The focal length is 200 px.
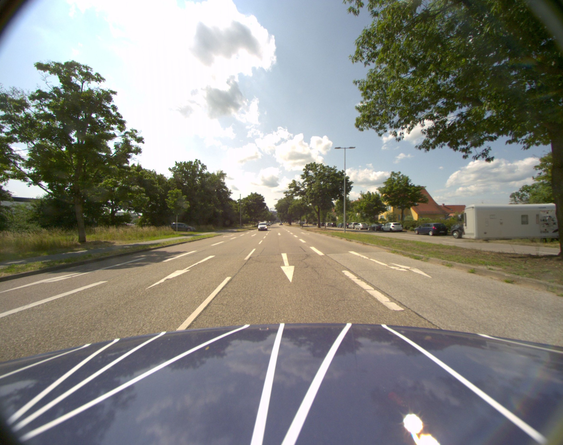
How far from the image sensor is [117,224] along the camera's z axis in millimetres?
32064

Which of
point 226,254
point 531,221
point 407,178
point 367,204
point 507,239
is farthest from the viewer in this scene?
point 367,204

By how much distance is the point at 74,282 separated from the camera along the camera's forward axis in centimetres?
628

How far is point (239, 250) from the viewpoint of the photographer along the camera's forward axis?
12.5 metres

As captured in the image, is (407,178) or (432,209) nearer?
(407,178)

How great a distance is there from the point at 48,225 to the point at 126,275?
28.9 meters

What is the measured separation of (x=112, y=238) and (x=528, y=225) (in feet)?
107

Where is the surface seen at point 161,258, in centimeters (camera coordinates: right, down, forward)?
(-633, 177, 1030)

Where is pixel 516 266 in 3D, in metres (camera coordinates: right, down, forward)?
(7.11, 1.26, 6.00)

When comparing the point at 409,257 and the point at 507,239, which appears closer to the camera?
the point at 409,257

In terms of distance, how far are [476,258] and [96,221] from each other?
46.8 meters

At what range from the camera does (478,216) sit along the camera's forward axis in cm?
1721

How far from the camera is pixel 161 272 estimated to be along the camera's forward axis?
722 centimetres

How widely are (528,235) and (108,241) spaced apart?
107ft

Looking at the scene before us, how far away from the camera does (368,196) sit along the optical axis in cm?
4389

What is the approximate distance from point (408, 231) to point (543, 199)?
16.0 m

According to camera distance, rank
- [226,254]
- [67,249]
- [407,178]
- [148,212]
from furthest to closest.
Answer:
[148,212], [407,178], [67,249], [226,254]

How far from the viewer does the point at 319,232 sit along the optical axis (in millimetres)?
26879

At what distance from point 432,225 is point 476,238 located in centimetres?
417

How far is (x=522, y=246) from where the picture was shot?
519 inches

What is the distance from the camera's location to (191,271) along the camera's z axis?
7304 mm

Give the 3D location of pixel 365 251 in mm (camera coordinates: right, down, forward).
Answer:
(4495, 1442, 10720)

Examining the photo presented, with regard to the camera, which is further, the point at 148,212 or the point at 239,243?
the point at 148,212
